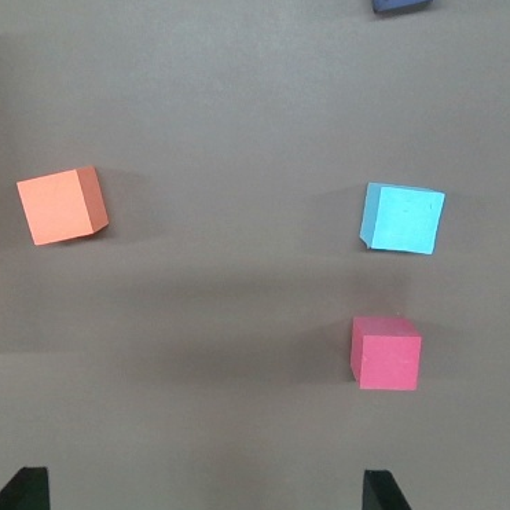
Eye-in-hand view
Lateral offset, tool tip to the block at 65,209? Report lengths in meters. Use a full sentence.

Seen from the wrist camera, the block at 65,209 is offset from the fingertips by 0.158 m left.

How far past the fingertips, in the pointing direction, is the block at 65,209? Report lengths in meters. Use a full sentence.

The block at 65,209 lies ahead of the gripper tips, along the gripper axis, by 0.349 m.

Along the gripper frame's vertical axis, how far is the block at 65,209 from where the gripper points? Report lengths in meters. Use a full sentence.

According to the wrist camera, the block at 65,209 sits relative to the claw's center line at 0.099 m up.

